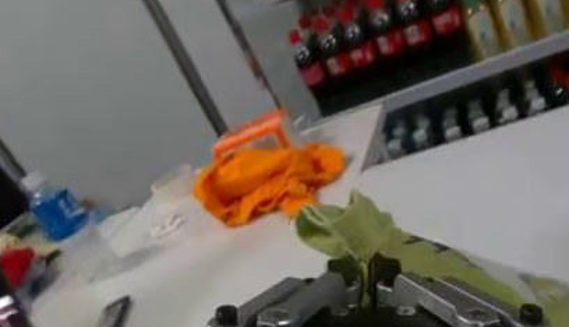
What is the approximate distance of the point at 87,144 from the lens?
224.9cm

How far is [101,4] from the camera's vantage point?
75.95 inches

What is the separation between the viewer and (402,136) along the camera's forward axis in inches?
49.18

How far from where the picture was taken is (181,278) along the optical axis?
673 mm

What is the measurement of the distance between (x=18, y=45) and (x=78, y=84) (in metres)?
0.290

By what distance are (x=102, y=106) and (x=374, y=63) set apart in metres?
1.440

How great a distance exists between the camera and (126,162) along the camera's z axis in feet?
7.360

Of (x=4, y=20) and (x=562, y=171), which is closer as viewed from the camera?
(x=562, y=171)

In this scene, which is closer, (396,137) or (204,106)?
(396,137)

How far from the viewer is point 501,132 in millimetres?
574

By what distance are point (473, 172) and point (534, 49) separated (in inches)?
23.76

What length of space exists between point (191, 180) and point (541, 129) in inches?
28.24

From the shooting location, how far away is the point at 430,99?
131.9 centimetres

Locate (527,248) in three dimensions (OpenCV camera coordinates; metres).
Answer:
(0.217, 0.075, 0.390)

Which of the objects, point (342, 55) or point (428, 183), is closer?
point (428, 183)

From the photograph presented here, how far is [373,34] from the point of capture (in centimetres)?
109.9

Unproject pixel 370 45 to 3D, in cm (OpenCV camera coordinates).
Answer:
(21.2, -28.9, 110.9)

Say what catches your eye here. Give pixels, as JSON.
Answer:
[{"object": "green cloth", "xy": [356, 232]}]
